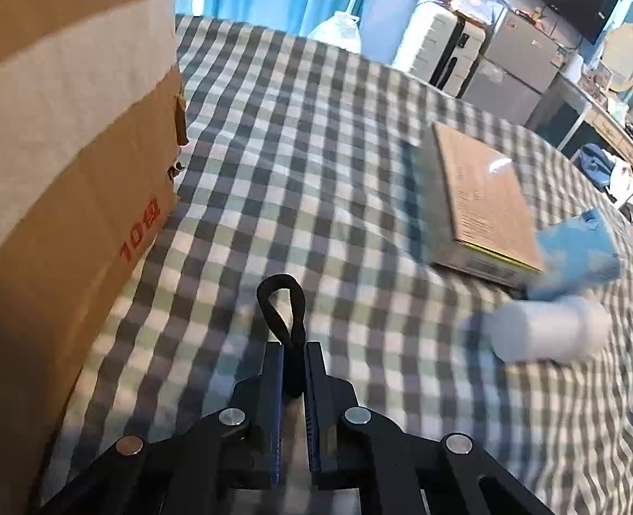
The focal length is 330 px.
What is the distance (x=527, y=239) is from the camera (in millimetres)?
170

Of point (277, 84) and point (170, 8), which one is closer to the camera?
point (170, 8)

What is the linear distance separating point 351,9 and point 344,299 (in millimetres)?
1821

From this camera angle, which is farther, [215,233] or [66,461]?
[215,233]

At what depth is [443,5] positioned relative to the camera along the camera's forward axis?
3.477 ft

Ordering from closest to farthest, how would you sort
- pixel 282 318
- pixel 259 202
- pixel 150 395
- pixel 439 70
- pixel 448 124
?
pixel 150 395
pixel 282 318
pixel 259 202
pixel 448 124
pixel 439 70

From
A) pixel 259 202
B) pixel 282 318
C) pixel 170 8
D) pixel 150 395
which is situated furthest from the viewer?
pixel 259 202

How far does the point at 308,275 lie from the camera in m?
0.145

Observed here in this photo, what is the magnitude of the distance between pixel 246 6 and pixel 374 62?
1.772 m

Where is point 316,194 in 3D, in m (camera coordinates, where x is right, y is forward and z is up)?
(0.000, 0.169, 0.033)

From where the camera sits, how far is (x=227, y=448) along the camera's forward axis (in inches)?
2.62

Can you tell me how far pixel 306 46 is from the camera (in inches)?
9.17

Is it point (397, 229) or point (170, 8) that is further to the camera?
point (397, 229)

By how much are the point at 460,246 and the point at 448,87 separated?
4.817 feet

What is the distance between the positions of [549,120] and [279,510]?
2178 mm

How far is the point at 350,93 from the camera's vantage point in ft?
0.729

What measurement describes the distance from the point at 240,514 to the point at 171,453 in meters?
0.047

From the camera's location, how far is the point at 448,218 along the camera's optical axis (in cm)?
16.1

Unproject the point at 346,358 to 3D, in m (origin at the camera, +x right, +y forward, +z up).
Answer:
(0.013, 0.129, -0.040)

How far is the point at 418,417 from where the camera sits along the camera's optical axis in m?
0.122

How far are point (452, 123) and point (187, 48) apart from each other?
0.218 m

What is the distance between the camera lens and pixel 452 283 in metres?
0.163

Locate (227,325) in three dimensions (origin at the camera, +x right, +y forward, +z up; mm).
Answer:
(-34, 124, -27)
